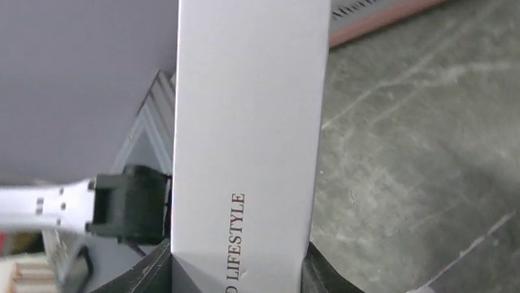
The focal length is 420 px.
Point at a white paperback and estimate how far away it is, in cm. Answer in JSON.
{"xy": [253, 19], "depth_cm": 11.2}
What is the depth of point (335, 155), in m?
0.414
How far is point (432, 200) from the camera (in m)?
0.335
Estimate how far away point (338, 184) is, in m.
0.407
